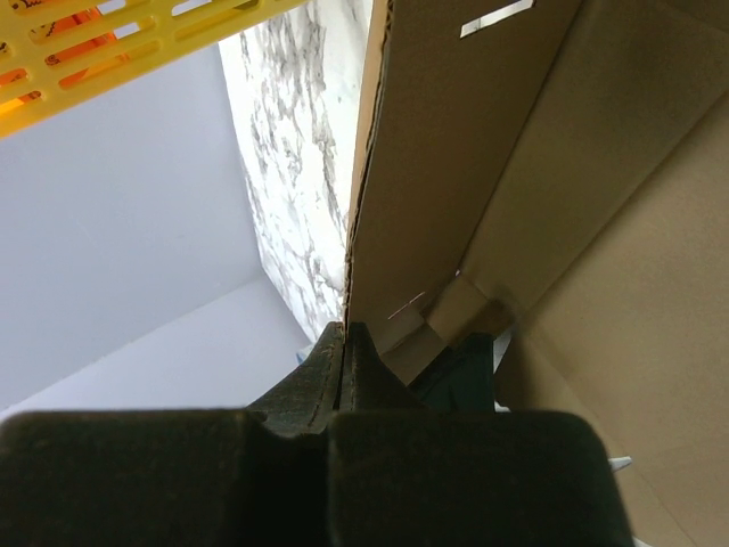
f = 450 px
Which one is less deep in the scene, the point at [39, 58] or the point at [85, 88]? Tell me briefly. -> That's the point at [39, 58].
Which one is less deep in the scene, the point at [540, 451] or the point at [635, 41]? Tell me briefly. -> That's the point at [540, 451].
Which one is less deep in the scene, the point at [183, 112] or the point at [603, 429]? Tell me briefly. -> That's the point at [603, 429].
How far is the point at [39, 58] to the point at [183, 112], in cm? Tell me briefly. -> It comes to 43.5 centimetres.
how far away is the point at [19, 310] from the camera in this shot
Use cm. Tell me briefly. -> It's about 62.9 centimetres away.
